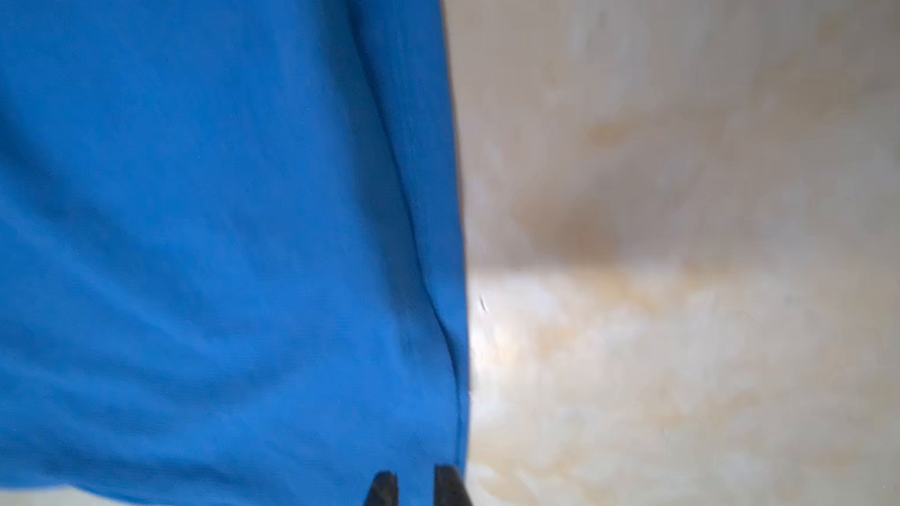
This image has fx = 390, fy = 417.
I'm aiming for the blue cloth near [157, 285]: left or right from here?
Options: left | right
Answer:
left
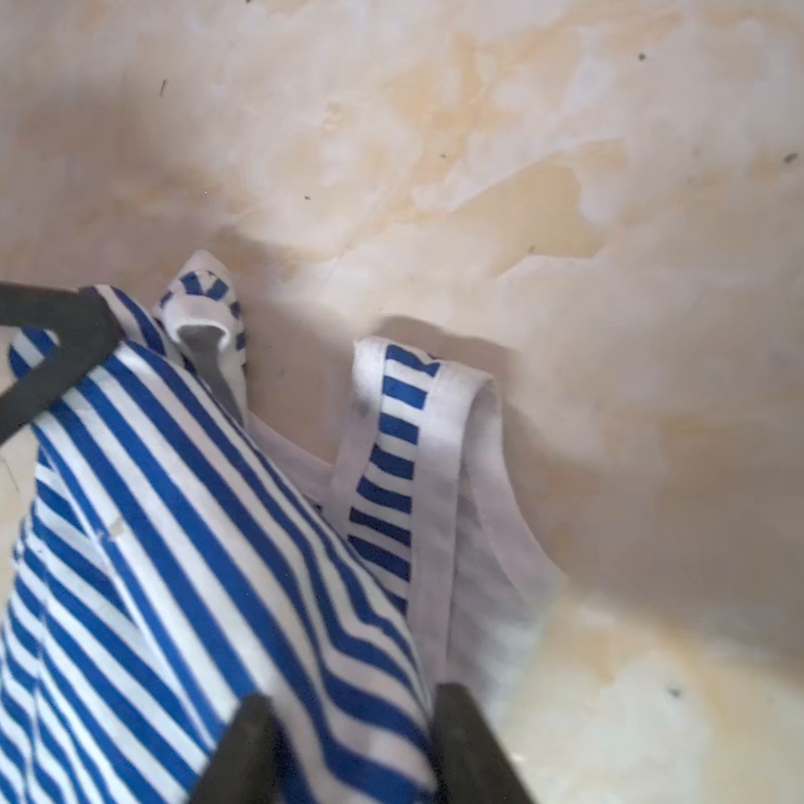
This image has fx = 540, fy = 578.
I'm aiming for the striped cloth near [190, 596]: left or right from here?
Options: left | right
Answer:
left
